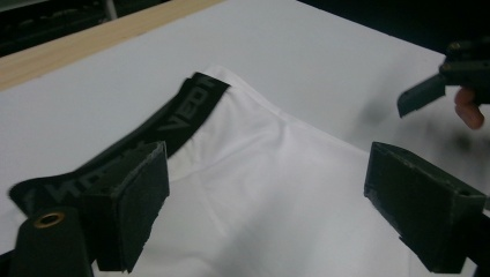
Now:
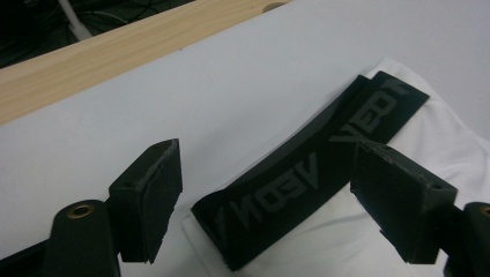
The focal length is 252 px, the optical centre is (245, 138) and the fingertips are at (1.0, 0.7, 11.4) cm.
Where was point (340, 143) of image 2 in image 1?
[166, 131]
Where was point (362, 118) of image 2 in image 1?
[184, 109]
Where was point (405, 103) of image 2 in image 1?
[213, 93]
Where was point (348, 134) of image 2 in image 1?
[173, 123]
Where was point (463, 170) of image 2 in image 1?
[263, 136]
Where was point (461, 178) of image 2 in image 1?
[261, 142]
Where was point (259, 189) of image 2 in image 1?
[85, 175]
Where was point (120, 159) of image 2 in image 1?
out of view
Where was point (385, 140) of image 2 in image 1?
[199, 122]
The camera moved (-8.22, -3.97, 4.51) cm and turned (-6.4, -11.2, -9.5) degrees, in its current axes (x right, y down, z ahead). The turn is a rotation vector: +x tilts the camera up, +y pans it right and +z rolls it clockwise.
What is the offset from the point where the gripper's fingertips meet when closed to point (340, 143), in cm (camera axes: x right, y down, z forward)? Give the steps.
Same point in image 1: (166, 131)
Lens distortion: small
With the camera's turn undone = (166, 131) rotated by (6.4, 11.2, 9.5) degrees = (221, 95)
Disparity in x = 221 - 340 = -119 px
Pixels from centre = 221 - 245 = -24 px
Depth = (focal length · move right - pixels from centre · move ahead) / disparity = (252 · (-8.22) - (-24) · 4.51) / (-119) = (-2071.44 - (-108.24)) / (-119) = -1963.2 / (-119) = 16.5 cm
Right of the camera = (x - centre x) · depth / focal length = (340 - 245) · 16.5 / 252 = 6.2 cm
Down from the camera = (y - centre y) · depth / focal length = (143 - 138) · 16.5 / 252 = 0.3 cm
From the fingertips = (right, down, depth) - fingertips = (6.2, 0.3, 16.5) - (1.0, 0.7, 11.4) = (5.2, -0.4, 5.1) cm
Between the fingers? no
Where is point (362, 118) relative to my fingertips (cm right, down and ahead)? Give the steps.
Same point in image 1: (184, 109)
Lens distortion: small
With the camera's turn undone = (184, 109) rotated by (6.4, 11.2, 9.5) degrees = (241, 76)
Disparity in x = 241 - 362 = -121 px
Pixels from centre = 241 - 245 = -4 px
Depth = (focal length · move right - pixels from centre · move ahead) / disparity = (252 · (-8.22) - (-4) · 4.51) / (-121) = (-2071.44 - (-18.04)) / (-121) = -2053.4 / (-121) = 17.0 cm
Right of the camera = (x - centre x) · depth / focal length = (362 - 245) · 17.0 / 252 = 7.9 cm
Down from the camera = (y - centre y) · depth / focal length = (118 - 138) · 17.0 / 252 = -1.3 cm
From the fingertips = (right, down, depth) - fingertips = (7.9, -1.3, 17.0) - (1.0, 0.7, 11.4) = (6.9, -2.0, 5.6) cm
Between the fingers? no
